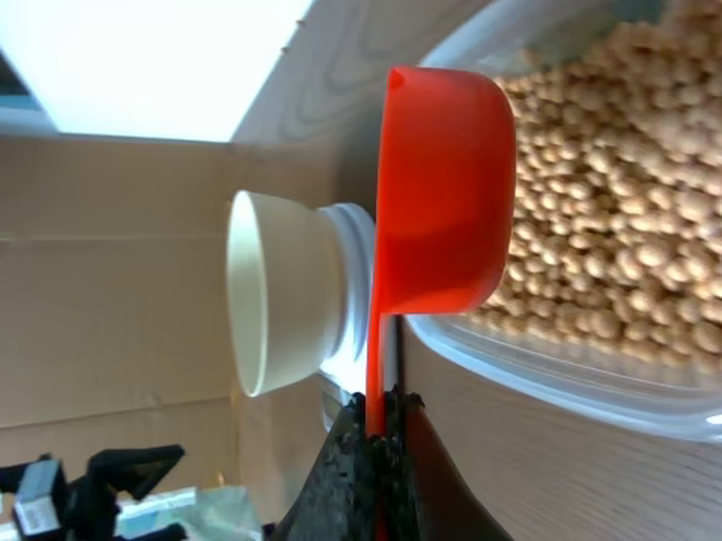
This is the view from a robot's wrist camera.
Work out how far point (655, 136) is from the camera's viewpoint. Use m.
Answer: Roughly 0.121 m.
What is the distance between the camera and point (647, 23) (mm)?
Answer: That's 120 mm.
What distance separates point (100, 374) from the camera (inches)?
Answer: 41.5 in.
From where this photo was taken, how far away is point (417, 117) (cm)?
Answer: I'd estimate 10.0 cm.
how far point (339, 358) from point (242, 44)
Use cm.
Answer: That's roughly 47.0 cm.
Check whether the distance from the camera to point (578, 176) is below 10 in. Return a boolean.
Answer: True
